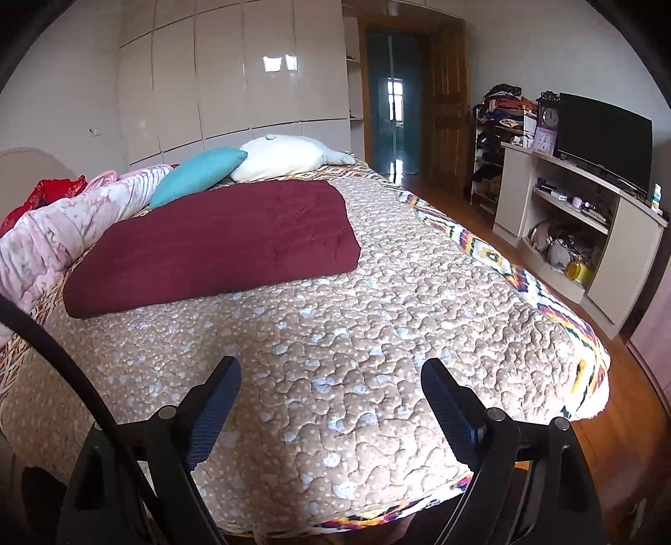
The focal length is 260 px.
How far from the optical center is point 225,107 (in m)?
1.643

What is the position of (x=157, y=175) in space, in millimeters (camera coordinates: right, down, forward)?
(-896, -589, 1014)

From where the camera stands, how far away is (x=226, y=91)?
1.552 metres

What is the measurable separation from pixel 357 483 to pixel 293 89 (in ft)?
7.905

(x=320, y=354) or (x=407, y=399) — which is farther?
(x=320, y=354)

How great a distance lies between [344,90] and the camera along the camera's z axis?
1768mm

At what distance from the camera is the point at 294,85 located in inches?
65.45

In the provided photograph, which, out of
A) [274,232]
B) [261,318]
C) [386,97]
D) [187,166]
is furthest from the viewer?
[386,97]

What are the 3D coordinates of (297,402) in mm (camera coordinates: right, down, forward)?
(-29, 97, 205)

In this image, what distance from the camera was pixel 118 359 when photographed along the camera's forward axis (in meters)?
0.239

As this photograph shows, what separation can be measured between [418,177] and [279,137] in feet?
8.737

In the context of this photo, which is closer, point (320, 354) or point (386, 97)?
point (320, 354)

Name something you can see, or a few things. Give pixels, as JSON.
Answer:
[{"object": "white cabinet", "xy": [586, 217]}, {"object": "television", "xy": [604, 141]}]

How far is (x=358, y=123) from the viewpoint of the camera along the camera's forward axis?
2.402 metres

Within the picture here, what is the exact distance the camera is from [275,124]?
1.843 meters

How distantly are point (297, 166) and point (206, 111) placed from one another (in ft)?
4.998

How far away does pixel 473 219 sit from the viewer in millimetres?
1884

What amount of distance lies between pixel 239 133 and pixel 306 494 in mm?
2363
